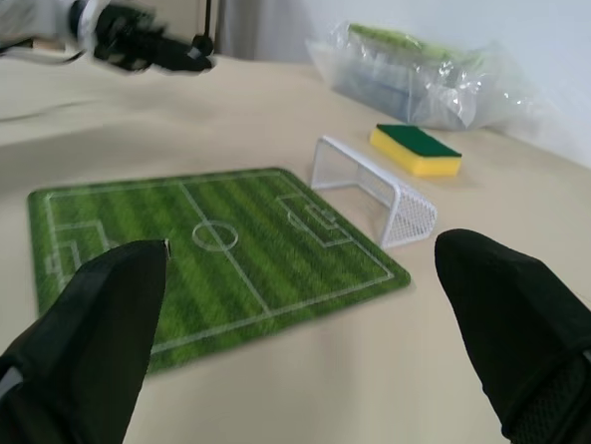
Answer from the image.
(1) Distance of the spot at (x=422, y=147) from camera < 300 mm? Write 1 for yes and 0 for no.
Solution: 0
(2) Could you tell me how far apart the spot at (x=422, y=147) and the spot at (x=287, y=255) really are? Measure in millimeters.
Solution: 288
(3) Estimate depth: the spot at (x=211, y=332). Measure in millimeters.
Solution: 215
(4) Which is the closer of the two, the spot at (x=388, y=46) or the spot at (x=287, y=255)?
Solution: spot at (x=287, y=255)
